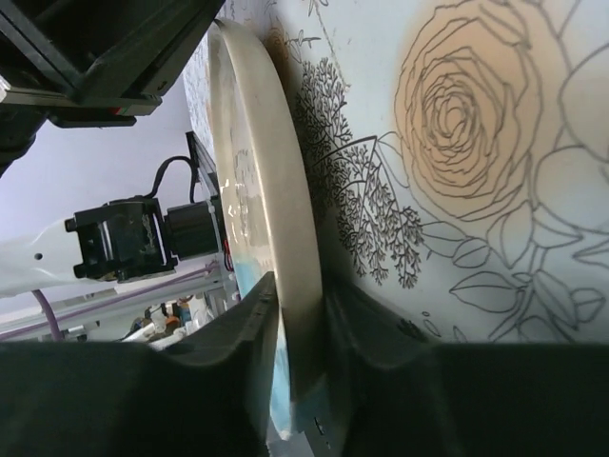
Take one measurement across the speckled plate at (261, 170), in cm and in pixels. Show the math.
True size: about 13.7 cm
Opposite edges: (234, 23), (300, 401)
Apparent size = sqrt((300 - 234)^2 + (401 - 23)^2) = 384 px
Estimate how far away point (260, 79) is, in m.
0.118
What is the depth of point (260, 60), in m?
0.123
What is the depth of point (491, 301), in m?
0.071
